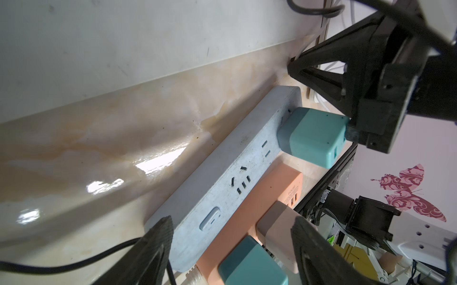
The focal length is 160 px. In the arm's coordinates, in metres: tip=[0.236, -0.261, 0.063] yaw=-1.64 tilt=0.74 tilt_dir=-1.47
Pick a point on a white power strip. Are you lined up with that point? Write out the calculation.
White power strip: at (205, 201)
Where the gripper would land if it went straight down: (207, 205)
Error right in the image ~ -0.001 m
Error up in the image ~ 0.004 m
Image right, in the arm's axes = (cos(yaw), sin(yaw)) = (cos(-1.64), sin(-1.64)) = (-0.069, -0.998)
Image up, in the arm's axes = (-sin(yaw), cos(yaw)) = (0.998, -0.069)
Move = error right * image right + error up * image up = -0.001 * (-0.069, -0.998) + 0.004 * (0.998, -0.069) = (0.004, 0.001) m
Goal = tip + move = (0.236, -0.261) + (0.004, 0.001) = (0.240, -0.260) m
Distance to move = sqrt(0.004**2 + 0.001**2) = 0.004 m
Lined up (within 0.02 m)? 0.004 < 0.02, so yes
